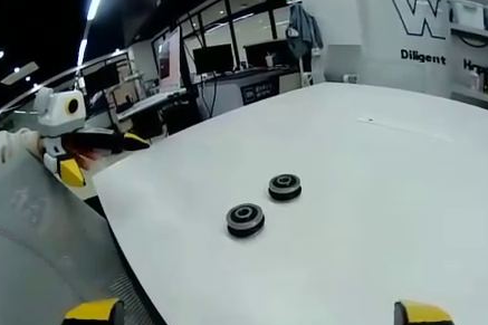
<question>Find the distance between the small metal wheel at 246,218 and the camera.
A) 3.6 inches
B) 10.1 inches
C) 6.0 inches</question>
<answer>B</answer>
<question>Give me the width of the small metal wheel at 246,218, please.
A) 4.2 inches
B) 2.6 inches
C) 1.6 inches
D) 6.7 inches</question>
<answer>C</answer>
